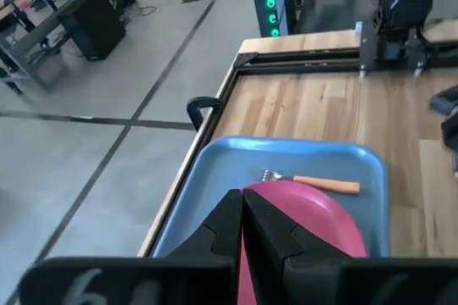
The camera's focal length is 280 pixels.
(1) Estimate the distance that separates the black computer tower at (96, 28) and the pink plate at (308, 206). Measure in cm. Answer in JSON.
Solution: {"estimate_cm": 358.4}
